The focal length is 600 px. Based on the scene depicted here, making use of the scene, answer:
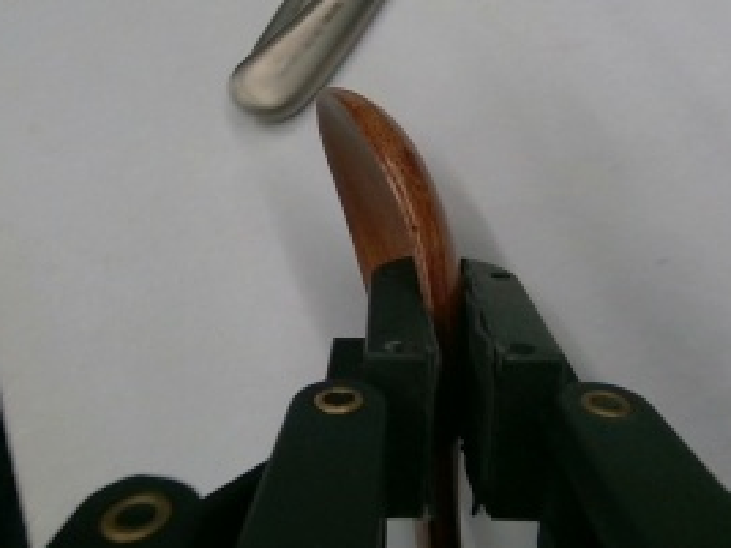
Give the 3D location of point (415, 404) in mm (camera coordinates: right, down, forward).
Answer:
(6, 16, 72)

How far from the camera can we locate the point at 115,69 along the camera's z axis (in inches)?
6.65

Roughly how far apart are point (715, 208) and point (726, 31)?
0.05 meters

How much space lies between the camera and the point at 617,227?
0.13 meters

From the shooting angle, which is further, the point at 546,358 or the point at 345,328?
the point at 345,328

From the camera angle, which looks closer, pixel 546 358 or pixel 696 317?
pixel 546 358

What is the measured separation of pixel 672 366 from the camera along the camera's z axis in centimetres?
11.8

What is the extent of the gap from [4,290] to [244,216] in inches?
2.40

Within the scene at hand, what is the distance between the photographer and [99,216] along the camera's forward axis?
0.15m

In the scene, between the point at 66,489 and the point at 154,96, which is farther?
the point at 154,96

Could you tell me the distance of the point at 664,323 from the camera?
122 millimetres

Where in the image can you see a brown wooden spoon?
(385, 192)

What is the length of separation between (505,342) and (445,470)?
0.02 m

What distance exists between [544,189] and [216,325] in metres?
0.08

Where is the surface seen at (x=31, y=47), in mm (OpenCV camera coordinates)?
(-100, -68, 177)

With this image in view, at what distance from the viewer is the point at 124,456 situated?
126 millimetres

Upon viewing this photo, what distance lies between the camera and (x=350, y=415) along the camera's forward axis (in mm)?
65

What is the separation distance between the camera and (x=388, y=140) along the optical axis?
0.316 feet
